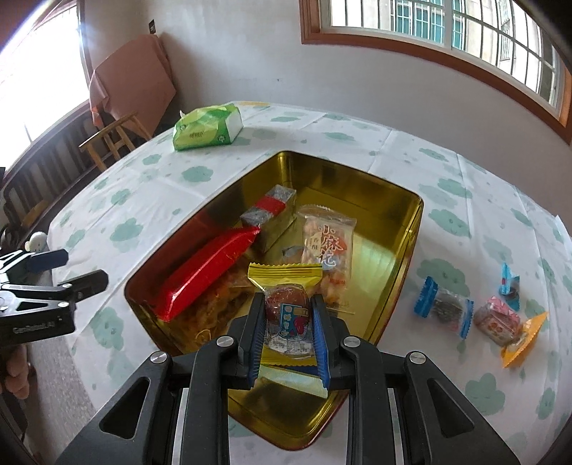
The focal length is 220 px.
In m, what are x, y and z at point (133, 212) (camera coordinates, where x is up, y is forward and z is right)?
(0.047, 0.282, -0.239)

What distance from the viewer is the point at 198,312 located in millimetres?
153

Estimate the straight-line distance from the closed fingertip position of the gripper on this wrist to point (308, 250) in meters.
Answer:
0.052

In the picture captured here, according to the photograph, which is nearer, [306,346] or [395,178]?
[306,346]

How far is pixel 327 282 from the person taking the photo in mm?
153

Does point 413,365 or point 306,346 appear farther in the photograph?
point 306,346

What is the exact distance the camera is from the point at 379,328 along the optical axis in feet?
0.394

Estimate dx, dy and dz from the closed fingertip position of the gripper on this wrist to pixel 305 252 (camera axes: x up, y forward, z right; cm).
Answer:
(2.9, 3.9, 1.3)

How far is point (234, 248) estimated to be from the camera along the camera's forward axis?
17.7 cm

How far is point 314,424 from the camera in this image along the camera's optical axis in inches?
4.53

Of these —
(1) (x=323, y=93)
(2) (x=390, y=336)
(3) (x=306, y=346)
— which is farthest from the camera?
(1) (x=323, y=93)

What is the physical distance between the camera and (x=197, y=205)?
274 millimetres

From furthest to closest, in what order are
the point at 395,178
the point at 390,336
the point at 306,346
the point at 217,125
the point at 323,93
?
the point at 323,93 → the point at 217,125 → the point at 395,178 → the point at 390,336 → the point at 306,346

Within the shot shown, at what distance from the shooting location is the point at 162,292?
0.160 m

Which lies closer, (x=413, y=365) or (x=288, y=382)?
(x=413, y=365)

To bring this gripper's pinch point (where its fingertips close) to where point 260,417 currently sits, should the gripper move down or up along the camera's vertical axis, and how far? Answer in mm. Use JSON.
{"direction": "down", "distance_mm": 89}

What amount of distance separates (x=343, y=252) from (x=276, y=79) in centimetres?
140.0

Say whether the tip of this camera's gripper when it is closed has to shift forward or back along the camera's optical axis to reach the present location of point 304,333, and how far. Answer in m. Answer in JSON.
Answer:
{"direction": "back", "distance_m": 0.025}

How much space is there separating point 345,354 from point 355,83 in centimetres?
122.9

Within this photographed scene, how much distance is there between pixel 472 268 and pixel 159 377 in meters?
0.285

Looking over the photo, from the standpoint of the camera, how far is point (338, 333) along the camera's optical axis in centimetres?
8.6

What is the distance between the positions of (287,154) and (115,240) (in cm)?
26.8

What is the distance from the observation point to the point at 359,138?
1.250 ft

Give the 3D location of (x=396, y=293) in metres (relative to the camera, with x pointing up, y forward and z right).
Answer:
(-0.033, 0.127, 0.071)

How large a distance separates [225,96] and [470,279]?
6.065 feet

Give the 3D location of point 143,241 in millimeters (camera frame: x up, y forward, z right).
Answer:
(1, 239, -183)

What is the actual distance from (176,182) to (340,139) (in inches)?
11.99
